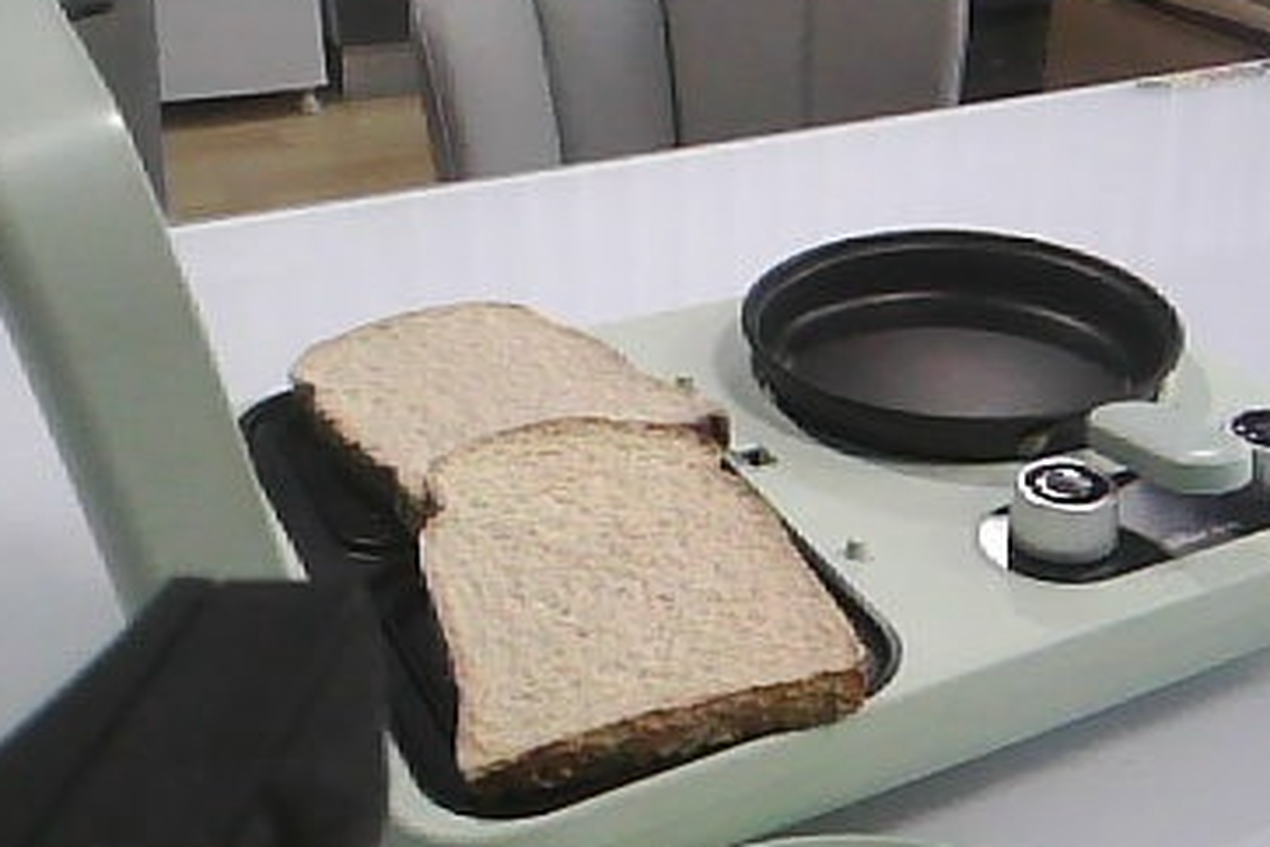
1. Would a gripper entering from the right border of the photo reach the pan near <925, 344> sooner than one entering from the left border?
yes
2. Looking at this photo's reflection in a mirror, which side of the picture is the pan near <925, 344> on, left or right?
left
